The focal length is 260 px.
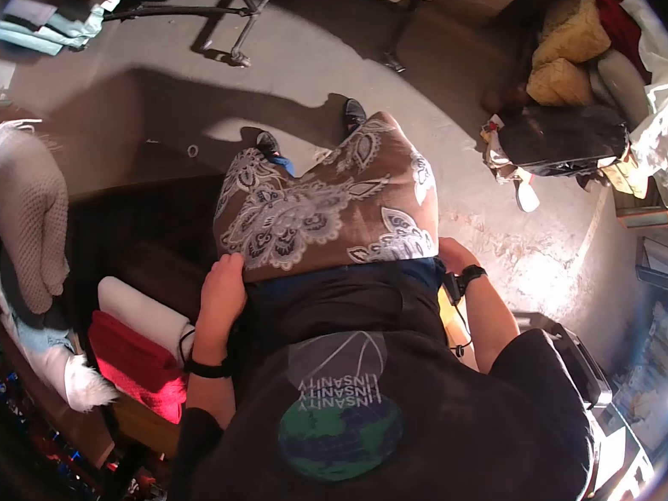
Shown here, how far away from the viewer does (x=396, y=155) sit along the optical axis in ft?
1.691

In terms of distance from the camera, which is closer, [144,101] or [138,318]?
[138,318]

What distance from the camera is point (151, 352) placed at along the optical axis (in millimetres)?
403

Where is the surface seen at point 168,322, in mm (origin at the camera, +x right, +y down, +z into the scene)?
(-341, 152, 447)

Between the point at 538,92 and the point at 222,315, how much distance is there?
1206 millimetres

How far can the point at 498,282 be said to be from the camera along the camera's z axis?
1282 millimetres

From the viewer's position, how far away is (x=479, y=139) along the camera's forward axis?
1045 millimetres

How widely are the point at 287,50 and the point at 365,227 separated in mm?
1058

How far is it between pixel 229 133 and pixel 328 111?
1.578 feet

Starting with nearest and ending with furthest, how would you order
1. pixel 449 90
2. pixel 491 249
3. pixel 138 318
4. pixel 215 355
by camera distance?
pixel 215 355, pixel 138 318, pixel 449 90, pixel 491 249

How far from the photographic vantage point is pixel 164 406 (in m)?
0.415

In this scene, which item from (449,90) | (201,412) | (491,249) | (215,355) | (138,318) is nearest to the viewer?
(201,412)

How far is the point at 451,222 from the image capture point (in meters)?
1.164

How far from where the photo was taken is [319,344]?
29.8cm

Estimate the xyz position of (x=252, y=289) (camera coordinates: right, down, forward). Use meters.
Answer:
(-0.138, 0.067, 0.427)

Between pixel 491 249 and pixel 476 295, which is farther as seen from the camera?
pixel 491 249

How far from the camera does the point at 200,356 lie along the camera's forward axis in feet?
1.163

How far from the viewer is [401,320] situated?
0.331 metres

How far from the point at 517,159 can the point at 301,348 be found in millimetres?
1277

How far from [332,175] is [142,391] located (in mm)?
684

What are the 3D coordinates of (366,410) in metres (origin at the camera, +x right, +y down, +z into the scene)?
(0.034, 0.162, 0.227)

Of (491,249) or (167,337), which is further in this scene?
(491,249)

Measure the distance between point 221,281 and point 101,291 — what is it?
0.330 metres
